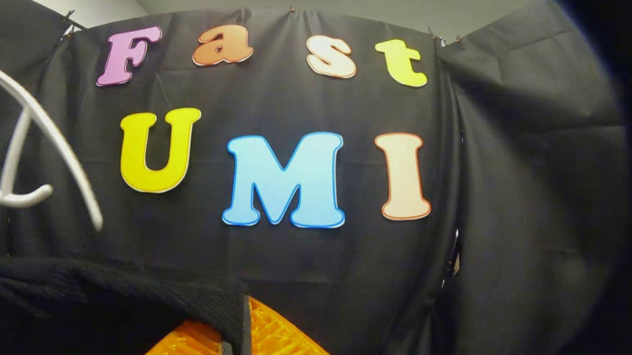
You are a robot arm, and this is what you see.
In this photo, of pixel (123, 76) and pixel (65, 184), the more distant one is pixel (123, 76).
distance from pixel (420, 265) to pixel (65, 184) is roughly 48.6 inches
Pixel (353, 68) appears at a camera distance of 34.0 inches.
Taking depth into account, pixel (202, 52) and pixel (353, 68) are 21.8 inches apart.
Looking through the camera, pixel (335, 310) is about 26.9 inches away.
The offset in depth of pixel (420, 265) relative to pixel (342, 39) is -6.3 inches.
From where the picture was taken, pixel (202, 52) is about 31.9 inches away.
